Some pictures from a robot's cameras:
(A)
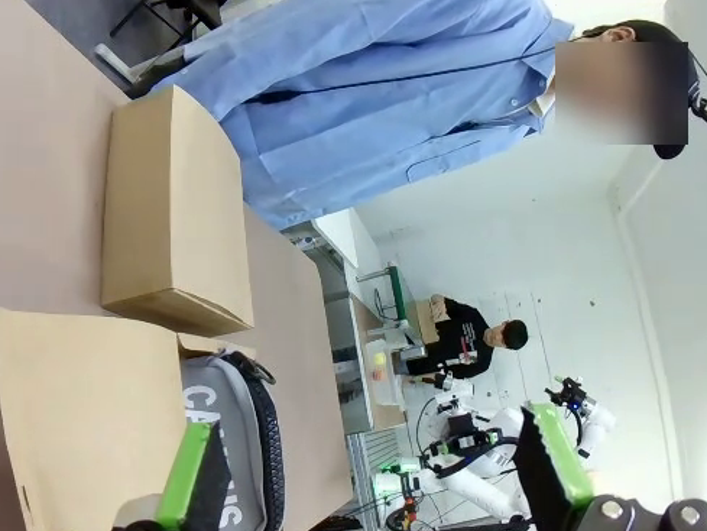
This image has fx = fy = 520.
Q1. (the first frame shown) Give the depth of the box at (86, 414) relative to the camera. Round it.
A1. 1 ft

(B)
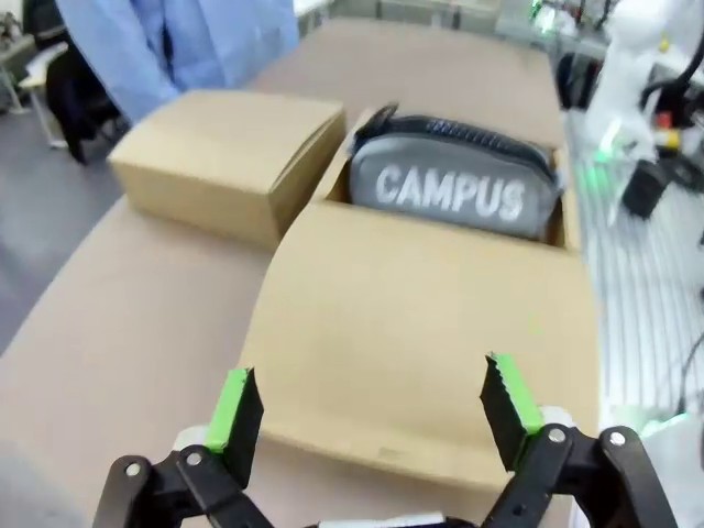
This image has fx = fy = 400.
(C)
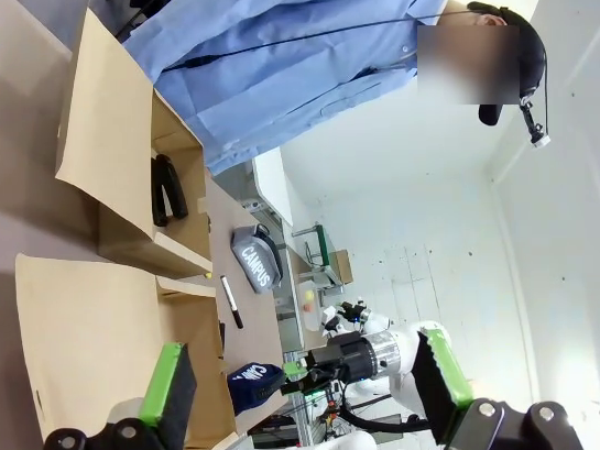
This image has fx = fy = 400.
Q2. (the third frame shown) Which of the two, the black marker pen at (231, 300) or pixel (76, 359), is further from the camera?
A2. The black marker pen at (231, 300)

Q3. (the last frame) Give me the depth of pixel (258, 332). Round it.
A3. 3 ft

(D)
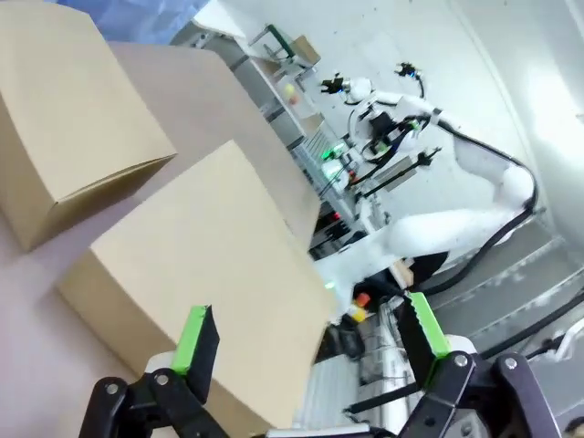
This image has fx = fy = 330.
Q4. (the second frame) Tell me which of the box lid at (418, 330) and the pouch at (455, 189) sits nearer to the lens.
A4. The box lid

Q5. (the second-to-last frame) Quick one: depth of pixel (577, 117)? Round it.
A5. 7 ft

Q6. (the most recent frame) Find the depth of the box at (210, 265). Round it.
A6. 1 ft

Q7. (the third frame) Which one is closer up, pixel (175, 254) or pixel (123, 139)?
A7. Pixel (123, 139)

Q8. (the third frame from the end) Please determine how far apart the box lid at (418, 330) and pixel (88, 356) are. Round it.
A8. 1 ft

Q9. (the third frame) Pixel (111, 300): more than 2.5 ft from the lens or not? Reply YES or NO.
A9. NO

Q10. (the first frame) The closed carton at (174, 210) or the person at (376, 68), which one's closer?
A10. The closed carton

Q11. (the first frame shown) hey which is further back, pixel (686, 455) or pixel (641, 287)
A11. Pixel (641, 287)

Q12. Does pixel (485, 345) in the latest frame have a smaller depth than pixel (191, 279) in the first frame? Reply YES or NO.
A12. NO

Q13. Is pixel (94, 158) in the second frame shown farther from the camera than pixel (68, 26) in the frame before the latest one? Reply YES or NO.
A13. YES

